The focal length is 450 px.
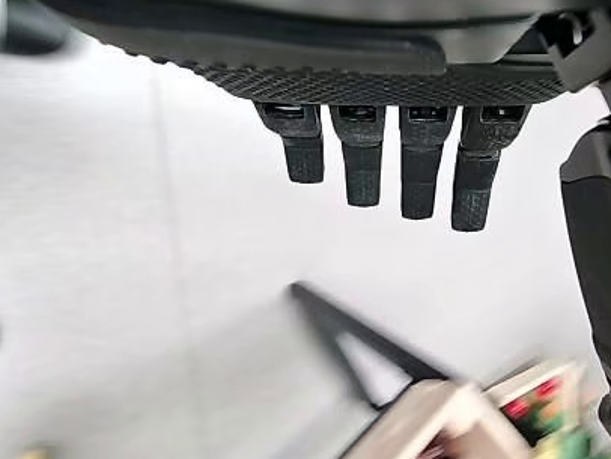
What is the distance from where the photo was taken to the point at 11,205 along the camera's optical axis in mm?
545

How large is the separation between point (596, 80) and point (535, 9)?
0.021m

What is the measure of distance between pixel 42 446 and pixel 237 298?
285 millimetres

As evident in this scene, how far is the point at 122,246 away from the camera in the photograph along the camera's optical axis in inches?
23.85

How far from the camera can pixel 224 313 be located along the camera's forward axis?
690 millimetres

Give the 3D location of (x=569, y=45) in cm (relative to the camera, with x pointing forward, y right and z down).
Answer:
(6.0, 3.7, -2.6)

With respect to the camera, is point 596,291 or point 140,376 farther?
point 140,376

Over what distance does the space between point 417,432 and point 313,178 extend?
269 mm

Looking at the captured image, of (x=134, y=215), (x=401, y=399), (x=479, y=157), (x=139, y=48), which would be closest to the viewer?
(x=139, y=48)

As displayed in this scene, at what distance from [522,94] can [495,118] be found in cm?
3.2

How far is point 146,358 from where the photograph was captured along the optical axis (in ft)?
2.130

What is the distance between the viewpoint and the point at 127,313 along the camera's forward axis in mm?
627

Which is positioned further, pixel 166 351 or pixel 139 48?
pixel 166 351

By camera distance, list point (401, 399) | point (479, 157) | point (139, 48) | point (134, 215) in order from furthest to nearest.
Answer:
1. point (134, 215)
2. point (401, 399)
3. point (479, 157)
4. point (139, 48)

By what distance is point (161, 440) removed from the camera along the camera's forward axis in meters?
0.683

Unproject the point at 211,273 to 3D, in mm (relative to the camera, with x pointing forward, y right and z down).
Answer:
(668, -129, 61)

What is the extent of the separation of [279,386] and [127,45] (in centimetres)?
74.8

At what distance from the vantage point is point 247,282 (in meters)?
0.697

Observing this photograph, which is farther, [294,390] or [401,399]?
[294,390]

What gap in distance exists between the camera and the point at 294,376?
0.770 metres

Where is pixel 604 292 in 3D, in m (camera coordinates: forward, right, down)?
(0.076, 0.055, 0.012)

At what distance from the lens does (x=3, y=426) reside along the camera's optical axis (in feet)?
1.922
